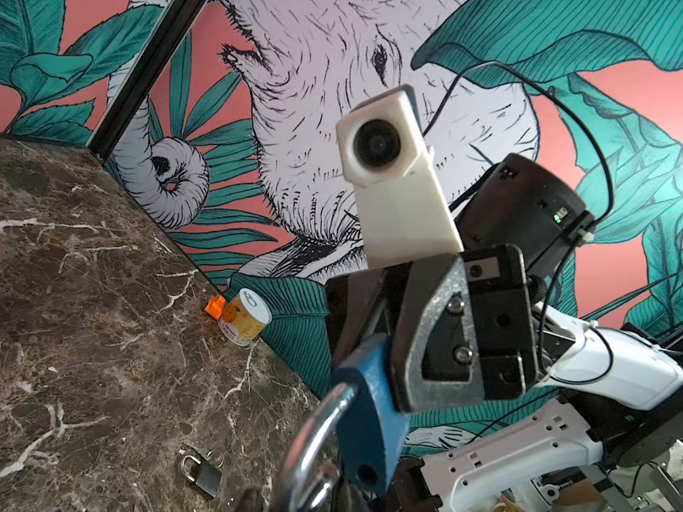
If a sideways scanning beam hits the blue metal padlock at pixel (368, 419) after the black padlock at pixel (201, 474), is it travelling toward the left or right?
Right
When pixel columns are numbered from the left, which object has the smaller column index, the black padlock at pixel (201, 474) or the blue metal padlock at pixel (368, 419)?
The black padlock
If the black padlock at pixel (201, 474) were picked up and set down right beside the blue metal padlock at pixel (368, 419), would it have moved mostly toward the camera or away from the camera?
Toward the camera
